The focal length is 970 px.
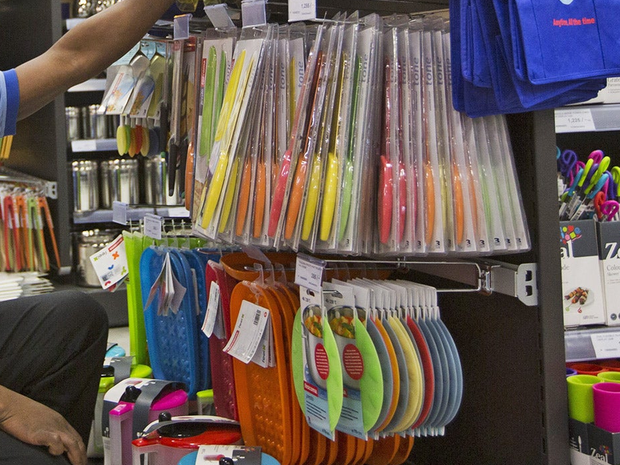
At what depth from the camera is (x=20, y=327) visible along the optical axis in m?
2.24

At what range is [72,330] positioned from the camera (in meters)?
2.25

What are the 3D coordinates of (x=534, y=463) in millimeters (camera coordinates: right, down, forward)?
(420, 435, 1993)

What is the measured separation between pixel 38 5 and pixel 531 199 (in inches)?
131

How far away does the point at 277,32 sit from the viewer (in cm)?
196

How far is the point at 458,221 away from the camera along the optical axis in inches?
71.7

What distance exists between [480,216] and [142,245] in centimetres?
102

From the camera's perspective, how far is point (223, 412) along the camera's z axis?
2263mm

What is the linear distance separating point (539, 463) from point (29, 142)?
141 inches

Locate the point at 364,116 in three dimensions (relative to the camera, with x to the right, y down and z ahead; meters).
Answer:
(0.10, -0.22, 1.82)

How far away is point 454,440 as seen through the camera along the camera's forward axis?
224 centimetres

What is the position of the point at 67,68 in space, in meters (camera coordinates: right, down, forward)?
(-0.59, -0.40, 2.28)

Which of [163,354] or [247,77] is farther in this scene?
[163,354]

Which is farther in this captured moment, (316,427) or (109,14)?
(109,14)

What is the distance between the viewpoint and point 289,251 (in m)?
2.20

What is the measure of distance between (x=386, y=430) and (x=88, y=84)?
3.16 m

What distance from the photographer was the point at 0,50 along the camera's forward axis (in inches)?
201

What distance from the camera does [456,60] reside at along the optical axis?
5.79 ft

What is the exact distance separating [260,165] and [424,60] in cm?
37

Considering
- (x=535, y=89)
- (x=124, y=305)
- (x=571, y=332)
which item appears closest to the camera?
(x=535, y=89)

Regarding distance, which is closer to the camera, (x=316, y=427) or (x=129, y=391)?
(x=316, y=427)

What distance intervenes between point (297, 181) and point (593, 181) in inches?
36.1

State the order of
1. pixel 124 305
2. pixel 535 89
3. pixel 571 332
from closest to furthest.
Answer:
pixel 535 89 < pixel 571 332 < pixel 124 305
